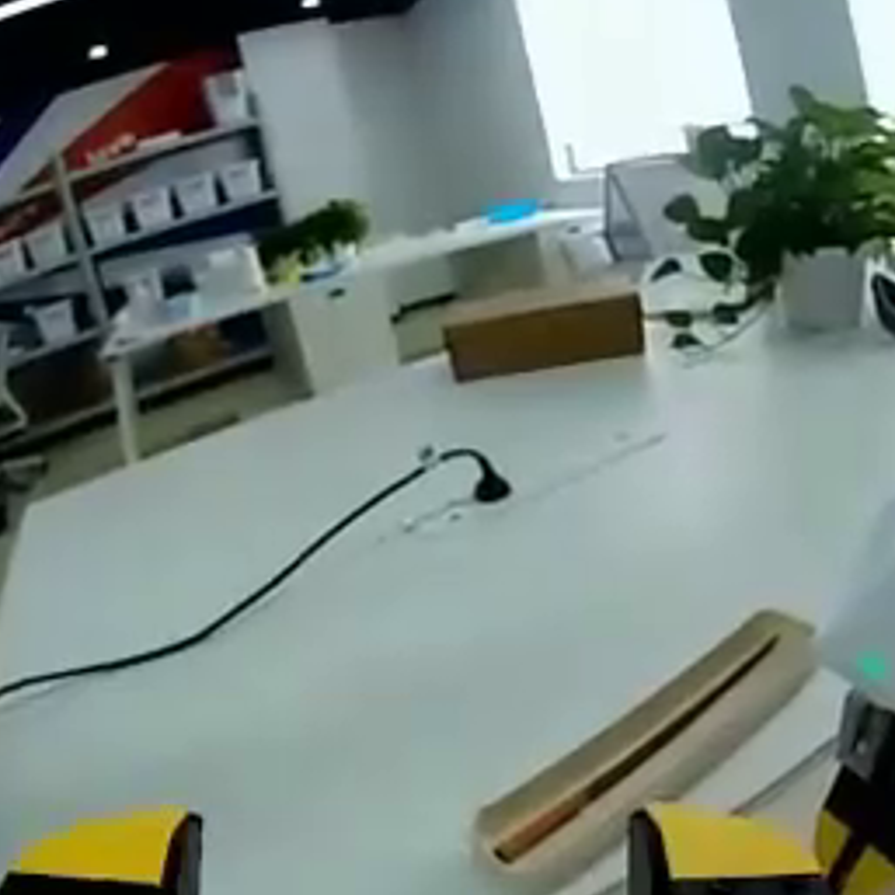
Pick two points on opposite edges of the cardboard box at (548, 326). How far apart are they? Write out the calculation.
Actual size ~ 29.0 cm
Edge pixels: (448, 343), (637, 313)
Size in pixels = sqrt((637 - 448)**2 + (343 - 313)**2) = 191 px
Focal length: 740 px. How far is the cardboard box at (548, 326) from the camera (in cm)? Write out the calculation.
Depth = focal length * actual size / size in pixels = 740 * 29.0 / 191 = 112.4 cm
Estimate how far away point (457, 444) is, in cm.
89.3
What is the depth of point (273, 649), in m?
0.57
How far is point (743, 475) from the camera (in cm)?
66.0
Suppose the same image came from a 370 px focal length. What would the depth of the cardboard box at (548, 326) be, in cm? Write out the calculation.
Depth = focal length * actual size / size in pixels = 370 * 29.0 / 191 = 56.2 cm
